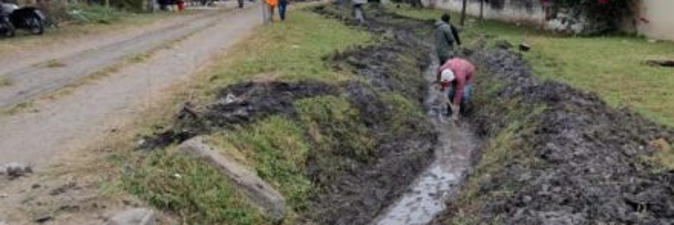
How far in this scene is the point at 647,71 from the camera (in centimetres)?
963

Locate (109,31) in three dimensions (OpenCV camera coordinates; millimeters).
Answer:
(-6301, -2319, 19035)

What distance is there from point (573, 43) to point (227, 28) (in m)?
10.7

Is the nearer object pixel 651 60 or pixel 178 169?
pixel 178 169

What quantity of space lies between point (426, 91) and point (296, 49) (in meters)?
2.55

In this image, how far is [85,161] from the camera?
526 cm

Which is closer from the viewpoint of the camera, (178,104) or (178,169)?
(178,169)

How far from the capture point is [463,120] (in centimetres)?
887

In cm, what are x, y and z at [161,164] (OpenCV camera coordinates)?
(-126, 39, 491)

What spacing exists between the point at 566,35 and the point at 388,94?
36.4 ft

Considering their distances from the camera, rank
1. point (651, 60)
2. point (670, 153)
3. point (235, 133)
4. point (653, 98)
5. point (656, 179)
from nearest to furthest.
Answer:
point (656, 179)
point (670, 153)
point (235, 133)
point (653, 98)
point (651, 60)

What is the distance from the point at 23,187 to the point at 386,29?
15.2 m

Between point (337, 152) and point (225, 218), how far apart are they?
2221mm

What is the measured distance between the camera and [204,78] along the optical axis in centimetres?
914

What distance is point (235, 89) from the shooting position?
7.60 m

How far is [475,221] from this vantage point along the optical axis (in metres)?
4.35

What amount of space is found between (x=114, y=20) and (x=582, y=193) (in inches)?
860

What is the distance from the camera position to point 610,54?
12.1 meters

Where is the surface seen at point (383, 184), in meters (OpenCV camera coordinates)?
(0.50, 0.73, 6.28)

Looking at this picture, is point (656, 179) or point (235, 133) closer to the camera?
point (656, 179)

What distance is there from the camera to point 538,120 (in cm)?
639

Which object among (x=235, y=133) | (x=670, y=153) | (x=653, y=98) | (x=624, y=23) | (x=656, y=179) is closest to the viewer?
(x=656, y=179)

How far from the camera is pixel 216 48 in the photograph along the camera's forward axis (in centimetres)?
1413
